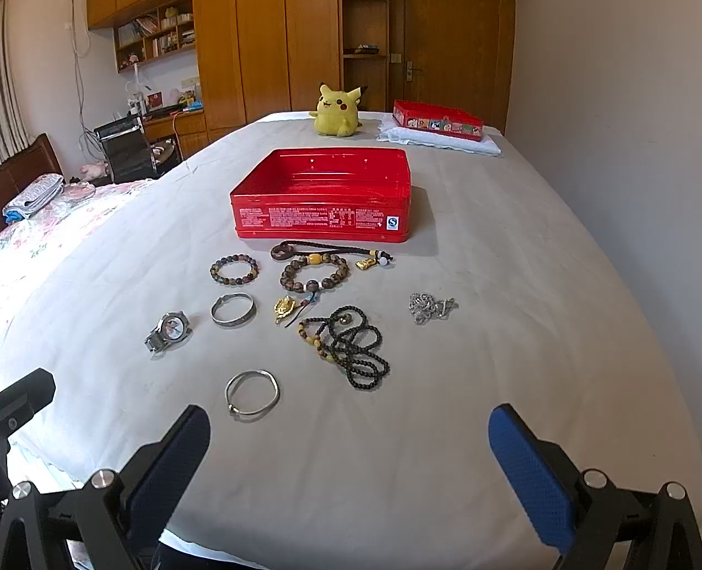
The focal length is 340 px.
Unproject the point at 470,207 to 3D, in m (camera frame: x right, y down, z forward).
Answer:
(0.203, -0.135, 0.547)

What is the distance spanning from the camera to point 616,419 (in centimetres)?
22.6

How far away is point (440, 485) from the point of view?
0.203 metres

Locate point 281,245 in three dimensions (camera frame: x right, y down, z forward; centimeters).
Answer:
(-9.0, -5.2, 43.4)

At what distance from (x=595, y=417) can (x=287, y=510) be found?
27.5cm

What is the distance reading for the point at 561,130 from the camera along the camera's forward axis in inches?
58.30

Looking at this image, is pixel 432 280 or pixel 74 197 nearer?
pixel 432 280

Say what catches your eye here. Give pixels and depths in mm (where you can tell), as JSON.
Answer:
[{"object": "silver chain", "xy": [428, 307]}, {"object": "white-covered table", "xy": [458, 423], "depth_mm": 242}, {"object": "yellow Pikachu plush", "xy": [336, 110], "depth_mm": 860}, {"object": "watch", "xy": [168, 330], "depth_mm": 309}, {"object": "corded pendant", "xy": [284, 252], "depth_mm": 423}, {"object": "red lid", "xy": [437, 120], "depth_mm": 876}]

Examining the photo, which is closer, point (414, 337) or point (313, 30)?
point (414, 337)

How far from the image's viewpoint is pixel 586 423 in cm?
22.8

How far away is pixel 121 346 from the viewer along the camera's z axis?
12.03 inches

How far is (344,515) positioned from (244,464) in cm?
8.3

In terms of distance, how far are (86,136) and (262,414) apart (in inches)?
130.68

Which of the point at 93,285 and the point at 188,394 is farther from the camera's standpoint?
the point at 93,285

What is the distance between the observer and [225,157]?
81.3cm

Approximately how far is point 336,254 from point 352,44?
2373mm

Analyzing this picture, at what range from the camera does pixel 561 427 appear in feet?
0.753

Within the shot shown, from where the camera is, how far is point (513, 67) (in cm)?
214.0
